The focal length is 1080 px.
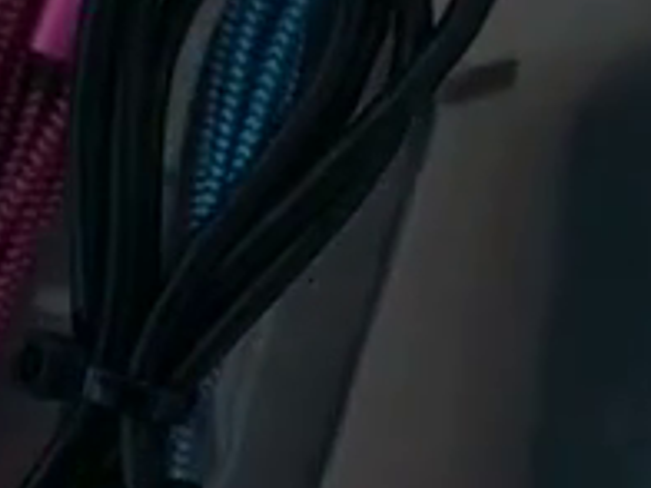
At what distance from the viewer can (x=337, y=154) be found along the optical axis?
13.2 cm

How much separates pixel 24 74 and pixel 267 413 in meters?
0.080

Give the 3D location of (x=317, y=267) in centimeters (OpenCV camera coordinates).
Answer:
(-0.3, 0.5, 21.7)

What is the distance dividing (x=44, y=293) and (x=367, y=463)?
0.076 m

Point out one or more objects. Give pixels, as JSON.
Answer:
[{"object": "teal cable", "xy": [260, 64]}]

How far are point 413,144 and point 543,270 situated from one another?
3.8 cm

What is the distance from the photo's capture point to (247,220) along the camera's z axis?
0.130m

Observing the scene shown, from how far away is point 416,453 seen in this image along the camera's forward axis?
0.745 feet

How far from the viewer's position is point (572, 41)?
0.241m

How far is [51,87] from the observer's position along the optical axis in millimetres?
184

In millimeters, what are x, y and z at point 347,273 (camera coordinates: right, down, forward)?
(3, 6, 220)

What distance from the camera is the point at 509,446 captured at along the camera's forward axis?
233mm

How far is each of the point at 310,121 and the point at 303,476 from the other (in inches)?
4.05

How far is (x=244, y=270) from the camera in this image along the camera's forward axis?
12.8 centimetres

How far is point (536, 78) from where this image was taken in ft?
0.780
